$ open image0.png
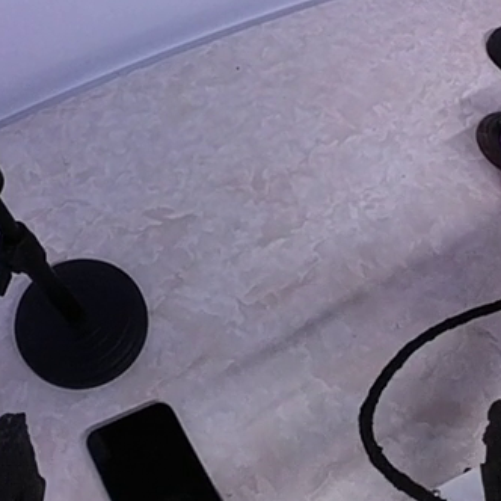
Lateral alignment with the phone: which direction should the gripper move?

left

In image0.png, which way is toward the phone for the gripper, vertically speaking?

down

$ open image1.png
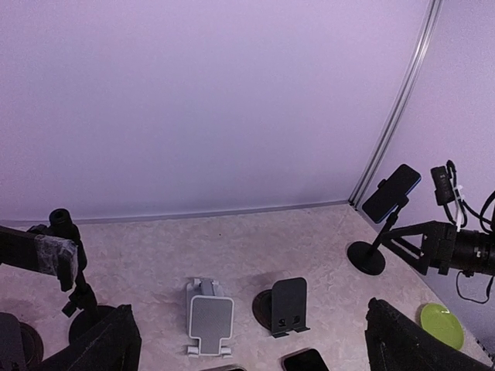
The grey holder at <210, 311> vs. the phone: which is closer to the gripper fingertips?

the grey holder

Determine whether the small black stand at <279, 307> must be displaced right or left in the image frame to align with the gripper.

left

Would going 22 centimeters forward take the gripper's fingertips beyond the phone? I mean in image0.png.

yes

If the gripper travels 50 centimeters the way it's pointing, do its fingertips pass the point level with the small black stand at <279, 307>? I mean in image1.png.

yes

